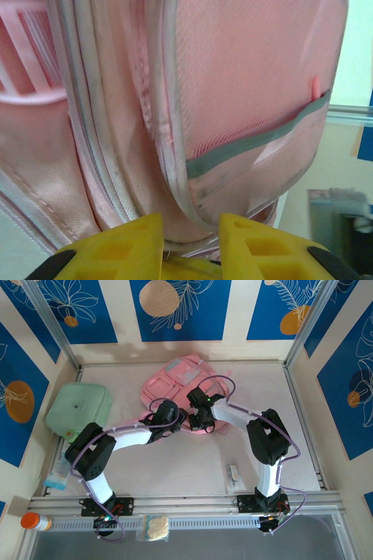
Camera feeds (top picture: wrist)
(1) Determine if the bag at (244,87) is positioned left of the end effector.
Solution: No
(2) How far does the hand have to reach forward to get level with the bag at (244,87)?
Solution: 5.0 centimeters
